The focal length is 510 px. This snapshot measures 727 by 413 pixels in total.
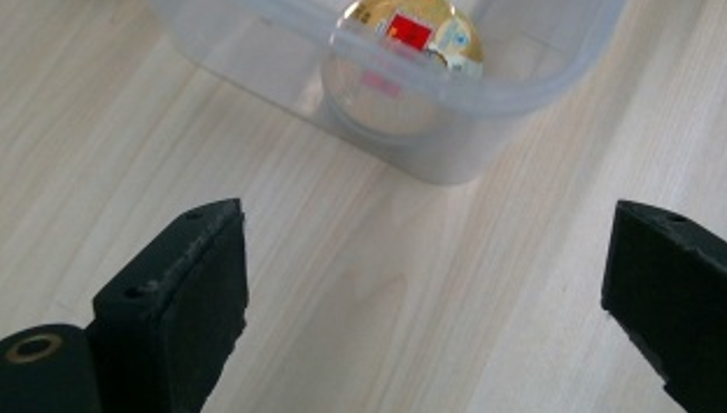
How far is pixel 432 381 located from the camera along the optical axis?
0.693 feet

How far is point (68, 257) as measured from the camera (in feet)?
0.739

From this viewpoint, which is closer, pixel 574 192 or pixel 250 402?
pixel 250 402

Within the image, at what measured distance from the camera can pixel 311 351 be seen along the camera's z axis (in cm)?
21.5

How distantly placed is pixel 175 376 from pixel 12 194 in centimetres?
21.4

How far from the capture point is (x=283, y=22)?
5.84 inches

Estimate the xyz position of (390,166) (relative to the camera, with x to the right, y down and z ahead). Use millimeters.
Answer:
(13, -19, 235)

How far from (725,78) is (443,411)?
0.214 metres

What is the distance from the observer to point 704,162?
234mm

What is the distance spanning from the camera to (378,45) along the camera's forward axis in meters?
0.140

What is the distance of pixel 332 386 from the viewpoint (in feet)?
0.693

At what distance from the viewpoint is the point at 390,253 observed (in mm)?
225

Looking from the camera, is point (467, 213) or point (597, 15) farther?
point (467, 213)

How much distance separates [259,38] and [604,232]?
0.170 metres

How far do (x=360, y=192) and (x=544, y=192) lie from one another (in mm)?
85

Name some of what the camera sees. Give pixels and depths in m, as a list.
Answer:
- box wall (541, 82): 0.136 m

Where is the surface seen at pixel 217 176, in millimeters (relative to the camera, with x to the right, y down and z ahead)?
(-67, -14, 234)

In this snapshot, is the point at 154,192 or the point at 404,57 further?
the point at 154,192
